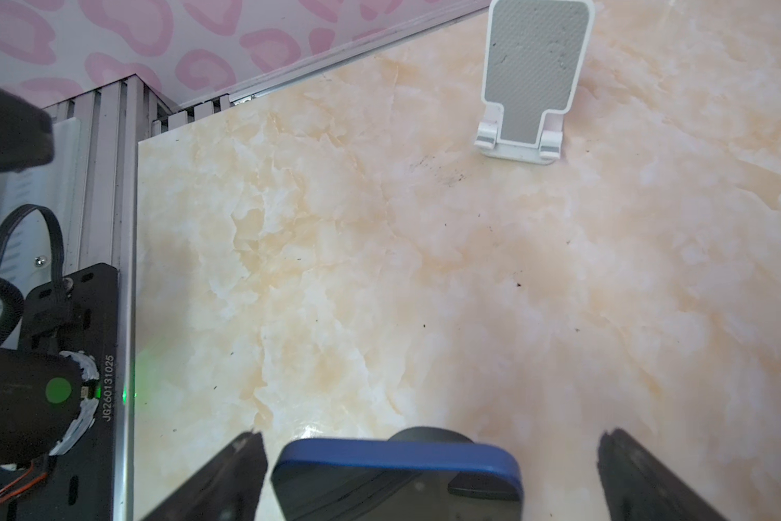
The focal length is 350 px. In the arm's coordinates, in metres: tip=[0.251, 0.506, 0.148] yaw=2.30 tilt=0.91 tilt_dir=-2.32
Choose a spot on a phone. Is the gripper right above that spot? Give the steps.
Phone: pixel (396, 499)
Spot straight below the gripper: (424, 451)
Error right in the picture ≈ -0.009 m
Error up in the picture ≈ -0.012 m
Picture right, in the arm's axes = (cos(yaw), sin(yaw)) = (cos(2.30), sin(2.30)) = (-0.666, 0.746)
Picture up, in the arm's axes = (-sin(yaw), cos(yaw)) = (-0.746, -0.666)
Move = error right × picture right + error up × picture up = -0.009 × (-0.666, 0.746) + (-0.012) × (-0.746, -0.666) = (0.015, 0.001) m
Goal = tip + move = (0.251, 0.506) + (0.015, 0.001) = (0.266, 0.507) m
Length of the move = √(0.015² + 0.001²) = 0.015 m
Lined up (within 0.02 m)? 0.015 < 0.02, so yes
